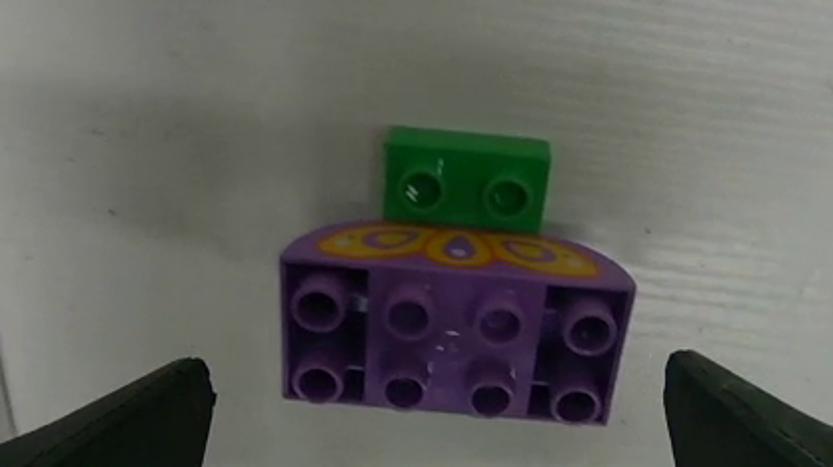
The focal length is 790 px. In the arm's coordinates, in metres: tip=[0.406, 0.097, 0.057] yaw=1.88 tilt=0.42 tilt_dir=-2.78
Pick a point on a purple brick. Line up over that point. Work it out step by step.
Purple brick: at (404, 316)
Spot straight below the gripper: (435, 372)
Offset right in the image ≈ -0.005 m
Offset up in the image ≈ 0.013 m
Image right, in the arm's axes = (cos(yaw), sin(yaw)) = (cos(1.88), sin(1.88)) = (-0.304, 0.953)
Image up, in the arm's axes = (-sin(yaw), cos(yaw)) = (-0.953, -0.304)
Move = offset right * image right + offset up * image up = -0.005 * (-0.304, 0.953) + 0.013 * (-0.953, -0.304) = (-0.011, -0.009) m
Target = tip + move = (0.406, 0.097) + (-0.011, -0.009) = (0.395, 0.088) m
Distance to move = sqrt((-0.011)^2 + (-0.009)^2) = 0.014 m
Lined up to begin with (within 0.02 m)? 0.014 < 0.02, so yes
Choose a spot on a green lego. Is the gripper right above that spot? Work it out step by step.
Green lego: at (474, 180)
Spot straight below the gripper: (435, 372)
Offset right in the image ≈ 0.007 m
Offset up in the image ≈ 0.032 m
Image right, in the arm's axes = (cos(yaw), sin(yaw)) = (cos(1.88), sin(1.88)) = (-0.304, 0.953)
Image up, in the arm's axes = (-sin(yaw), cos(yaw)) = (-0.953, -0.304)
Move = offset right * image right + offset up * image up = 0.007 * (-0.304, 0.953) + 0.032 * (-0.953, -0.304) = (-0.033, -0.003) m
Target = tip + move = (0.406, 0.097) + (-0.033, -0.003) = (0.373, 0.094) m
Distance to move = sqrt((-0.033)^2 + (-0.003)^2) = 0.033 m
Lined up (within 0.02 m)? 0.033 >= 0.02, so no
